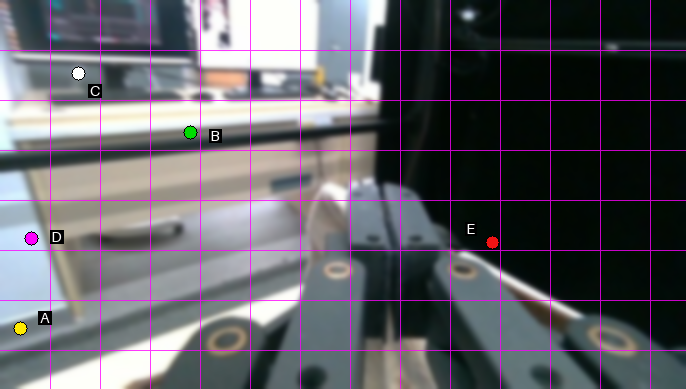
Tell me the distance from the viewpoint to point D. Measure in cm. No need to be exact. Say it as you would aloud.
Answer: one hundred fourteen centimetres
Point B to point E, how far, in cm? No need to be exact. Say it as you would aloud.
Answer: one hundred thirty-one centimetres
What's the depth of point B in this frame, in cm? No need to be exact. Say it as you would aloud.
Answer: one hundred twenty-nine centimetres
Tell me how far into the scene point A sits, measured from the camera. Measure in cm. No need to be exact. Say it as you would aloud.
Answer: one hundred twenty-one centimetres
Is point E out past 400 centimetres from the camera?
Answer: no
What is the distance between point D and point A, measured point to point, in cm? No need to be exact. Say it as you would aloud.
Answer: thirty-four centimetres
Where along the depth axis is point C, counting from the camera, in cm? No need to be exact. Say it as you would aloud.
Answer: one hundred fifty-five centimetres
